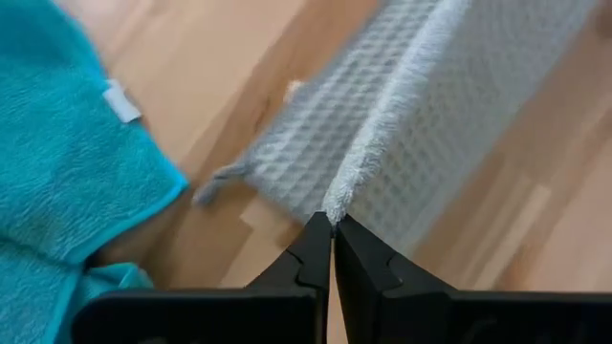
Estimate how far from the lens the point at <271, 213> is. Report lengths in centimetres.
17.0 centimetres

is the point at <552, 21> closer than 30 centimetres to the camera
yes

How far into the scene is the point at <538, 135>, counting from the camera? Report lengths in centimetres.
17.6 centimetres

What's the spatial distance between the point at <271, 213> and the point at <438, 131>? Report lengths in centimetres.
9.9 centimetres

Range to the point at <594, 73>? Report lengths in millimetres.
180 millimetres

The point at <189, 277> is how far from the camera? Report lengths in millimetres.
166 millimetres

